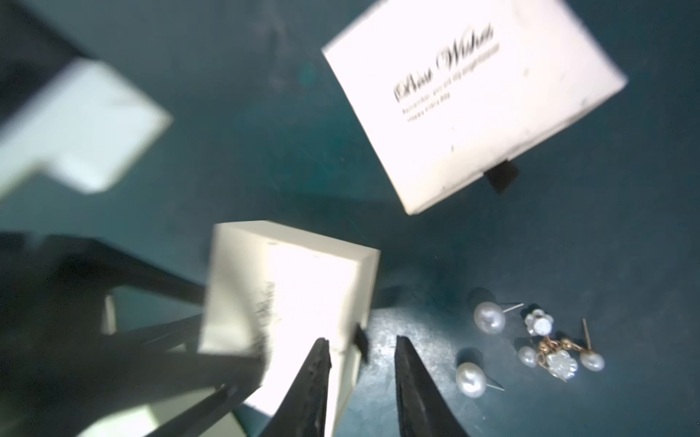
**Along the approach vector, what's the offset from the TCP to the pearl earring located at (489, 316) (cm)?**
2.3

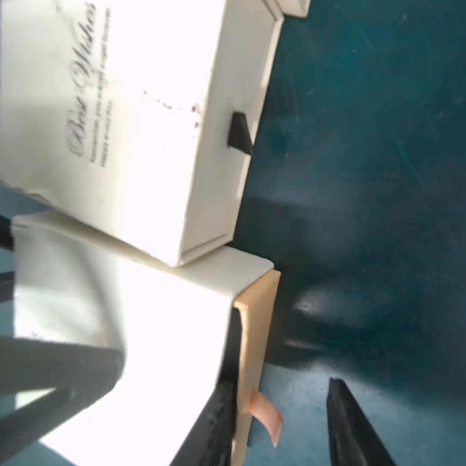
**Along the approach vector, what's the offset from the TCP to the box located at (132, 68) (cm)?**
2.9

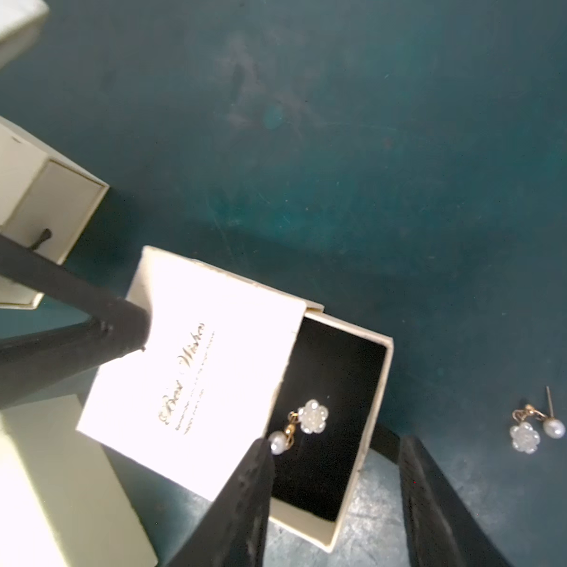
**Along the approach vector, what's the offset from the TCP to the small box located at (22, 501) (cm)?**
1.8

